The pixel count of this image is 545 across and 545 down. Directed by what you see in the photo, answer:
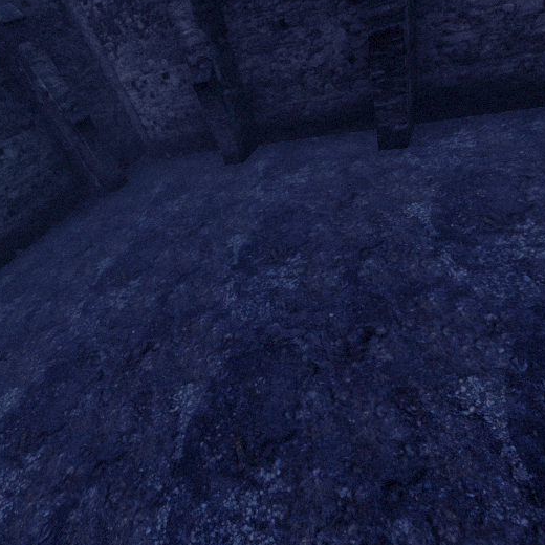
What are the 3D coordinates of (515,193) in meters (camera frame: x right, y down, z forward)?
(3.76, -1.23, 5.43)

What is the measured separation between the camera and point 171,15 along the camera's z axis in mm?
7540

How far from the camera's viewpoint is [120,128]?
39.8 ft

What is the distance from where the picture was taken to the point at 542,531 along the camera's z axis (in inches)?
103

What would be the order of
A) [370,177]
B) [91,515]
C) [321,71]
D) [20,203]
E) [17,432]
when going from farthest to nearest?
[20,203] → [321,71] → [370,177] → [17,432] → [91,515]

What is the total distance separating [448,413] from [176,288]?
15.1 feet

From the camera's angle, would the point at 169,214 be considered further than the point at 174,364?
Yes

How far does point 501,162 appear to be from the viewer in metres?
6.10

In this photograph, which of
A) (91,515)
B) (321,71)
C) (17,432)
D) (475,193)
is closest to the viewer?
(91,515)

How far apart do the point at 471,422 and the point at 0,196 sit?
459 inches

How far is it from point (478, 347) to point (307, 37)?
748 centimetres

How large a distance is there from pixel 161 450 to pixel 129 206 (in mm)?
7625

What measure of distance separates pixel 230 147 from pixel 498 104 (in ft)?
20.5

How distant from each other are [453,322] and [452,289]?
1.74 feet

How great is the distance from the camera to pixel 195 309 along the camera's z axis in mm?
5554

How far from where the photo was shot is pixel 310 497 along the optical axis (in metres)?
3.16

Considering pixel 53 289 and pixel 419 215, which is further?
pixel 53 289

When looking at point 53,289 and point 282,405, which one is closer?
point 282,405

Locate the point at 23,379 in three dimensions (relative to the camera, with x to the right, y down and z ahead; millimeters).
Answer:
(-4245, 1831, 5486)

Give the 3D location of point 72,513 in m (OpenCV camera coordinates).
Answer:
(-2.25, 2.71, 3.64)

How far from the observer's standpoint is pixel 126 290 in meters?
6.55

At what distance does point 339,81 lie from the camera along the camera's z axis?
8.13 metres

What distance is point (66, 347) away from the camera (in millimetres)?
5792
